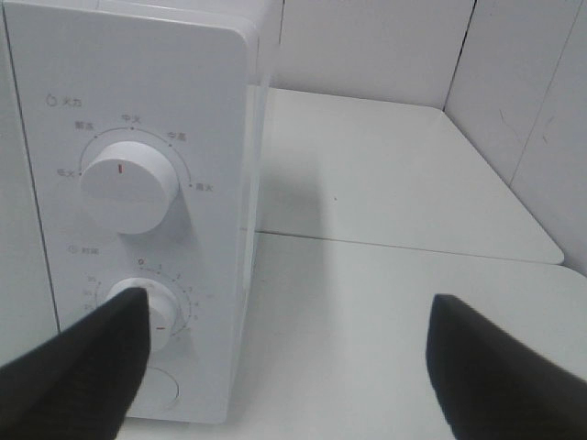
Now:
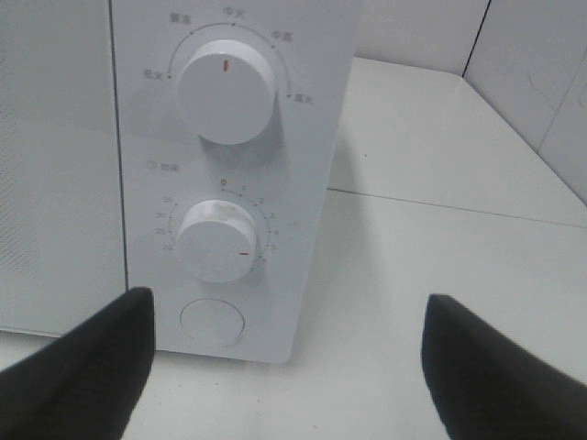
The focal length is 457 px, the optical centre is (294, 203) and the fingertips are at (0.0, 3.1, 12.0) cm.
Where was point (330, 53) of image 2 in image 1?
[222, 148]
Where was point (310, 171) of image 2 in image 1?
[220, 248]
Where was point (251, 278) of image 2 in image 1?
[178, 346]
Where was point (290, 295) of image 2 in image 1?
[218, 360]
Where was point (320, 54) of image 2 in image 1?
[213, 149]
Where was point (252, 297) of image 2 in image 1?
[182, 363]
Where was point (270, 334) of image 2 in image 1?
[204, 396]
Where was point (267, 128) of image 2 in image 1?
[164, 220]
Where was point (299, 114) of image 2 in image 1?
[202, 200]
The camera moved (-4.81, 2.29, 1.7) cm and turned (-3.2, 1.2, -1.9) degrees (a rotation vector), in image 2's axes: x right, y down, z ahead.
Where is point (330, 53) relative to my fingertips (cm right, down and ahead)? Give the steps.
In image 1: (222, 148)
Lens distortion: small
With the camera's turn undone = (222, 148) rotated by (3.2, -1.2, 1.9) degrees = (214, 119)
Shift in x = 214 − 330 = -116 px
Pixels from centre = 214 − 294 = -80 px
Depth = (focal length × move right − pixels from centre × move ahead) / shift = (457 × (-4.81) − (-80) × 1.7) / (-116) = (-2198.17 − (-136)) / (-116) = -2062.17 / (-116) = 17.8 cm
Right of the camera = (x − centre x) × depth / focal length = (330 − 294) × 17.8 / 457 = 1.4 cm
Down from the camera = (y − centre y) × depth / focal length = (53 − 203) × 17.8 / 457 = -5.8 cm
From the fingertips = (right, down, depth) − fingertips = (1.4, -5.8, 17.8) − (0.0, 3.1, 12.0) = (1.4, -8.9, 5.8) cm
Would the fingertips close on that exact spot? no
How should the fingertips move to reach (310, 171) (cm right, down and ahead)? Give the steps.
In image 1: (220, 248)
Lens distortion: small
With the camera's turn undone = (220, 248) rotated by (3.2, -1.2, 1.9) degrees = (209, 220)
Shift in x = 209 − 310 = -101 px
Pixels from centre = 209 − 294 = -85 px
Depth = (focal length × move right − pixels from centre × move ahead) / shift = (457 × (-4.81) − (-85) × 1.7) / (-101) = (-2198.17 − (-144.5)) / (-101) = -2053.67 / (-101) = 20.3 cm
Right of the camera = (x − centre x) × depth / focal length = (310 − 294) × 20.3 / 457 = 0.7 cm
Down from the camera = (y − centre y) × depth / focal length = (171 − 203) × 20.3 / 457 = -1.4 cm
From the fingertips = (right, down, depth) − fingertips = (0.7, -1.4, 20.3) − (0.0, 3.1, 12.0) = (0.7, -4.5, 8.3) cm
Would the fingertips close on that exact spot? no
